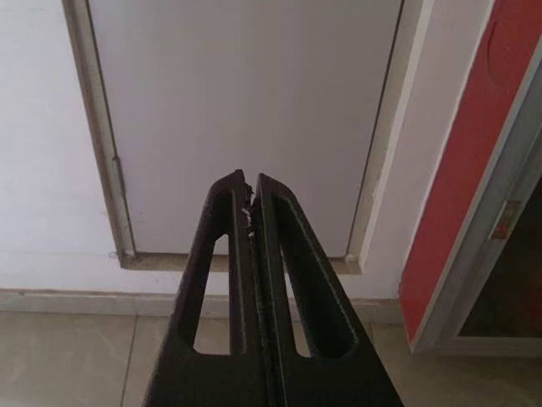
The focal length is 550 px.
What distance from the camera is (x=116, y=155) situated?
1076 millimetres

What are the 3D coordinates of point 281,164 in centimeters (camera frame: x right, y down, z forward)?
(1.9, -7.6, 110.6)

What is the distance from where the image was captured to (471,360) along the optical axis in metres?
1.344

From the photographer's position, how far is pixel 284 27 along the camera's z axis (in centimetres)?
90.7

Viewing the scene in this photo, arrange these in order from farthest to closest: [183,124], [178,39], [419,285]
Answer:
[419,285], [183,124], [178,39]

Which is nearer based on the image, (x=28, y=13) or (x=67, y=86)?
(x=28, y=13)

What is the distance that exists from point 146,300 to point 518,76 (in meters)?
0.944

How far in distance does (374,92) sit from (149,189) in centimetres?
48.4

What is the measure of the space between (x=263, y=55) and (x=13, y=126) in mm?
481

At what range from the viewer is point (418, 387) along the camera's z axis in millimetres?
1297

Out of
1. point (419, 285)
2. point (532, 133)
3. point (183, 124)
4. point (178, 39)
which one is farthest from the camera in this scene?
point (419, 285)

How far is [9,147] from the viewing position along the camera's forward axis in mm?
1023

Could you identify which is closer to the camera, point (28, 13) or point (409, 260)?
point (28, 13)

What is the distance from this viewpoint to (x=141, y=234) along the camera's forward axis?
1236mm

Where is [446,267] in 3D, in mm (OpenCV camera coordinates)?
(303, 112, 1013)

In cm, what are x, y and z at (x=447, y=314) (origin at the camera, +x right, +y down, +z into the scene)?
(33.0, 21.0, 108.9)

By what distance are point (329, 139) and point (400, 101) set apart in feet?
0.473

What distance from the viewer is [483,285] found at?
103.3 centimetres

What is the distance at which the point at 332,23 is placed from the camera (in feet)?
2.976

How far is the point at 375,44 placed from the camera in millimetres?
936

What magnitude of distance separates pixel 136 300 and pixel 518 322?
0.837 meters

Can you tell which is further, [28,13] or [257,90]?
[257,90]

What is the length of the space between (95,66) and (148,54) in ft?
0.325
